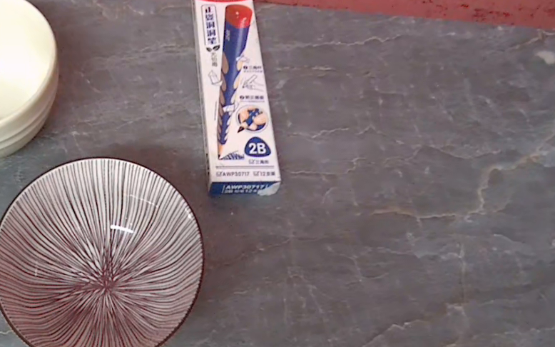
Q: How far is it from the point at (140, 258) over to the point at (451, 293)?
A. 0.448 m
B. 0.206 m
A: B. 0.206 m
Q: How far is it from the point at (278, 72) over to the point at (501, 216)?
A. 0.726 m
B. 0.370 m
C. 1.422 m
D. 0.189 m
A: D. 0.189 m
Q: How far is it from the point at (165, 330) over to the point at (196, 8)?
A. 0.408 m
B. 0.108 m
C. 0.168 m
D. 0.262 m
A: D. 0.262 m
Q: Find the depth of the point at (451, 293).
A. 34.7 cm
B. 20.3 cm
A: A. 34.7 cm
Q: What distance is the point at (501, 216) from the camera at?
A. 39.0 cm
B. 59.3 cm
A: A. 39.0 cm
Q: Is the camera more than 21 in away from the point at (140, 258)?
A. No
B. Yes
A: A. No
